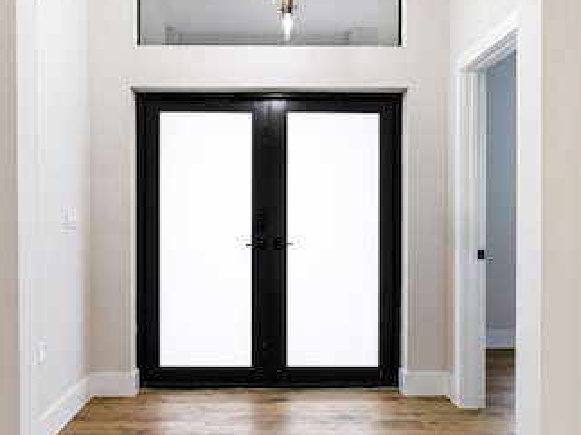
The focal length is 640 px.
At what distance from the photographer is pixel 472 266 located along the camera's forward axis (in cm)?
408

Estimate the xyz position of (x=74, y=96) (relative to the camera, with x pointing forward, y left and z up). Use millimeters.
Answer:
(3910, 1345, 753)

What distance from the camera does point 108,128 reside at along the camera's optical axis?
4.25 metres

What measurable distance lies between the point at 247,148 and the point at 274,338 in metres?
1.36

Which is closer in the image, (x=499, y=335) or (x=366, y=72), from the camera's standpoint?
(x=366, y=72)

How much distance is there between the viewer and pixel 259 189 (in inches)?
177

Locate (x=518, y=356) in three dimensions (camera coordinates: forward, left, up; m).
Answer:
(2.50, -0.88, -0.54)

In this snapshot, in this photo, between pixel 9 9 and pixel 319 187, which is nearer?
pixel 9 9

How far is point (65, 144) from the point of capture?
3.71 metres

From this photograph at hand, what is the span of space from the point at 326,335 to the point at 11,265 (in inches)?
106

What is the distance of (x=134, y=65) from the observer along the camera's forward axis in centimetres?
425

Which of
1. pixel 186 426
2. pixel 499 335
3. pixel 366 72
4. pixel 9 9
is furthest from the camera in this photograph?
pixel 499 335

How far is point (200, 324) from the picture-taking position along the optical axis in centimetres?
449

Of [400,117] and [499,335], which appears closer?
[400,117]

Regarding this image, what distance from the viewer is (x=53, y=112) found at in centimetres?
348

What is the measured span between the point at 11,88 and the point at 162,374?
8.92 ft

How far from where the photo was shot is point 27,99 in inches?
92.3

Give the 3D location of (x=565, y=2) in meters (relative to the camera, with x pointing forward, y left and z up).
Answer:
(2.34, -0.98, 0.77)

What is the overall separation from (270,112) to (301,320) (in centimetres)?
149

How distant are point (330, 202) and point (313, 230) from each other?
234 millimetres

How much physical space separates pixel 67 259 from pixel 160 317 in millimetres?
961

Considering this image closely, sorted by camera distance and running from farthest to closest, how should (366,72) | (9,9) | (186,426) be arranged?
(366,72), (186,426), (9,9)

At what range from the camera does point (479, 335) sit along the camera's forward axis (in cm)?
411
